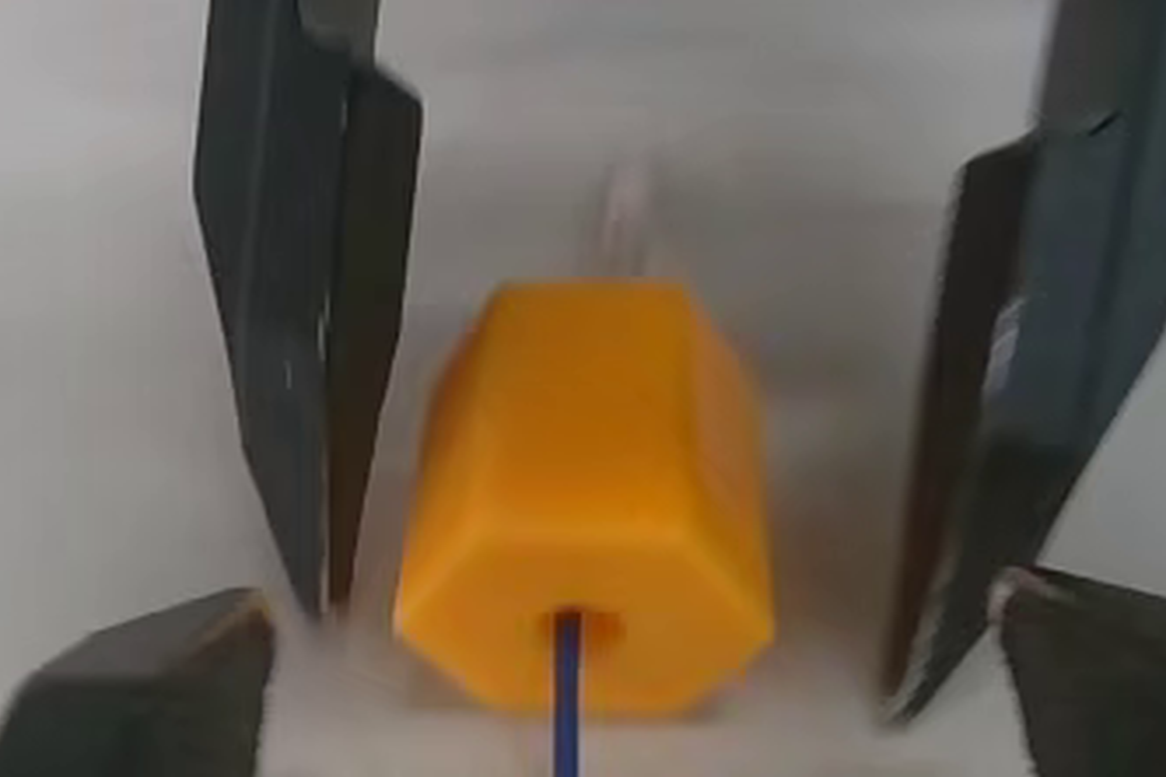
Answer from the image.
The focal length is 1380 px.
**Ignore everything else; how wide is the yellow block? I need it in mm.**
30

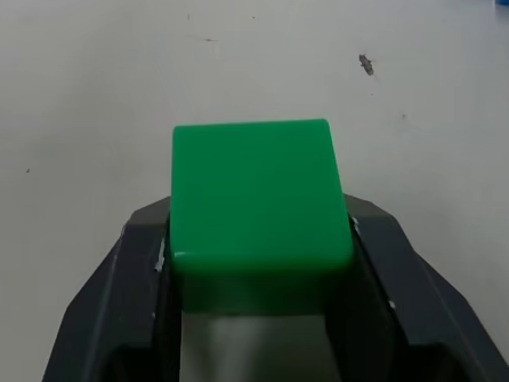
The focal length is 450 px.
**Ignore everything else; how wide is the green block? I need it in mm.**
28

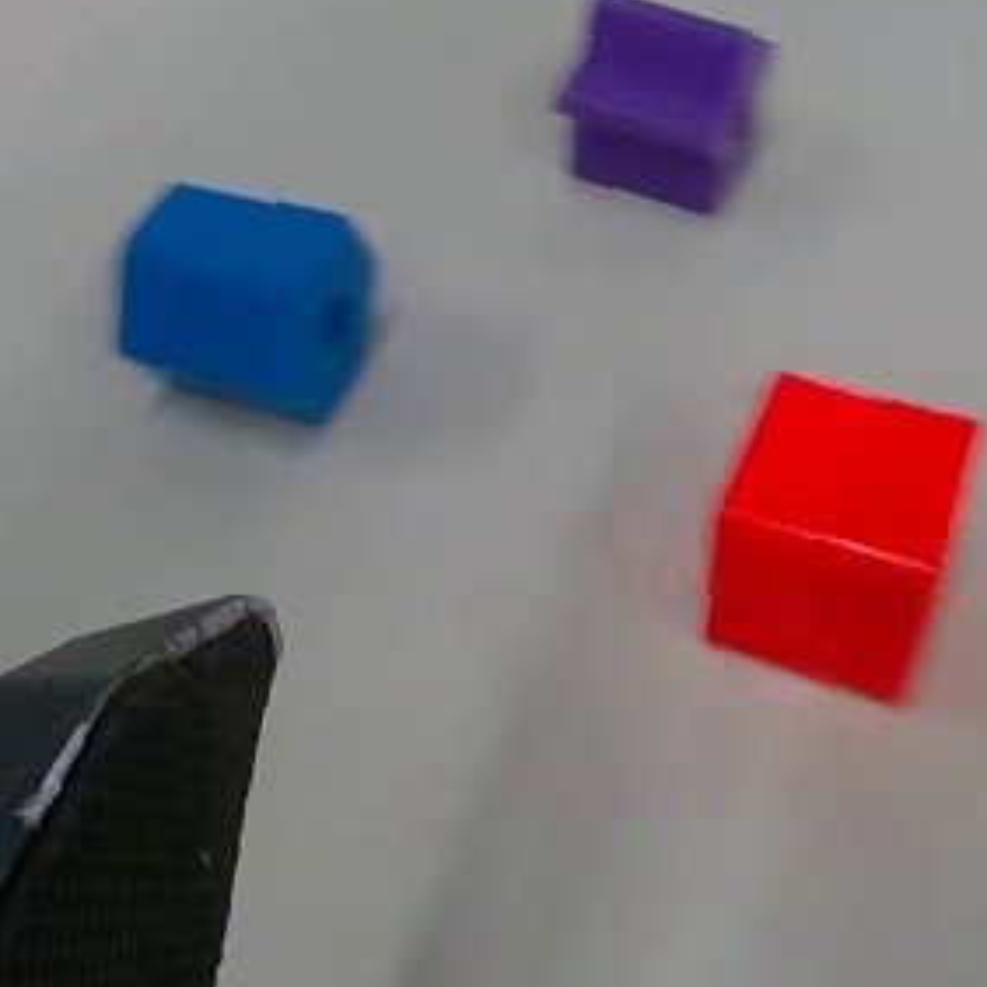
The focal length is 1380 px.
**Ignore everything else; how wide is the red block? I need it in mm.**
29

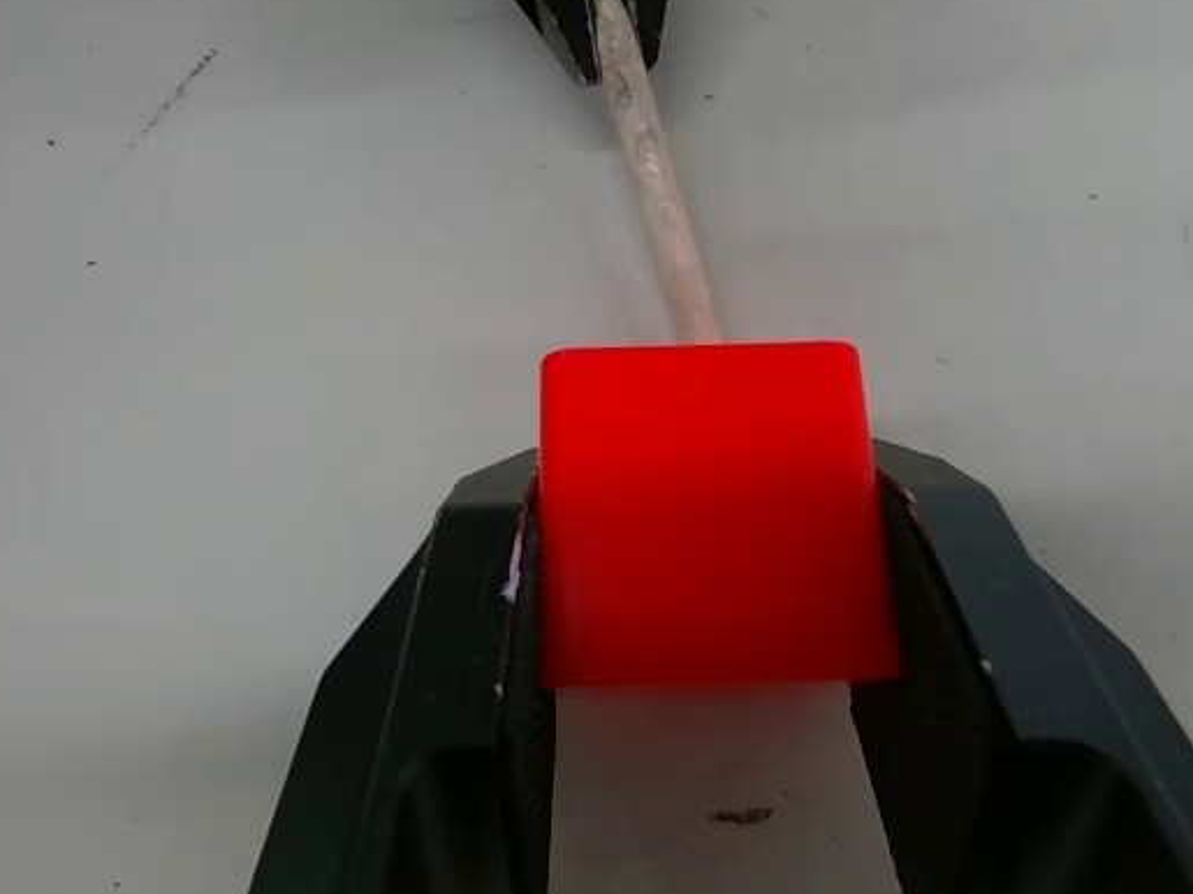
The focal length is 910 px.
**Ignore everything else; how wide is the small red plastic cube? I need it in mm.**
29

